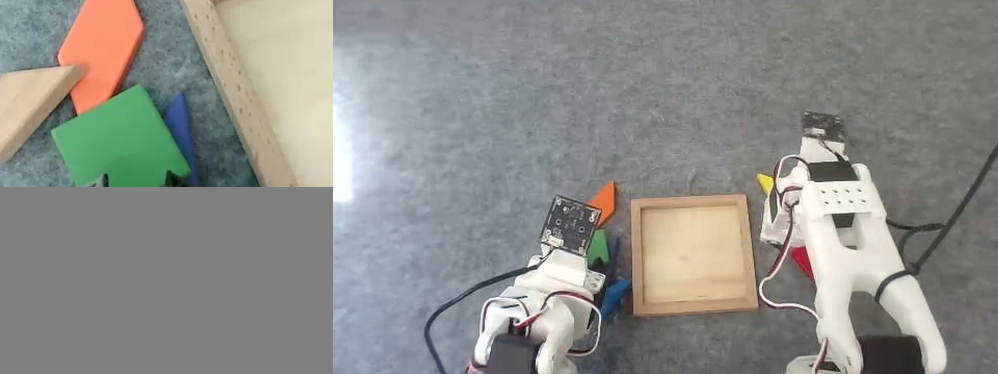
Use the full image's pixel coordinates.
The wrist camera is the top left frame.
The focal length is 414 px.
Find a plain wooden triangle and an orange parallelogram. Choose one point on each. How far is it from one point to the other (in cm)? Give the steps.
Plain wooden triangle: pixel (27, 104), depth ≈ 15.3 cm
Orange parallelogram: pixel (103, 36), depth ≈ 15.7 cm
Offset across the image ≈ 3.8 cm
Depth offset = 15.7 − 15.3 = 0.4 cm
Total distance = √(offset across the image² + depth offset²) = √(3.8² + 0.4²) = 3.8 cm
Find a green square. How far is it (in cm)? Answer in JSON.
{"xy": [119, 146], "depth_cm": 13.7}
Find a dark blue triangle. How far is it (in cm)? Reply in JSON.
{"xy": [180, 125], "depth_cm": 14.7}
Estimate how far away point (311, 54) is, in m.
0.156
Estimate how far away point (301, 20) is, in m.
0.159
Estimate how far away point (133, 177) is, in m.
0.135
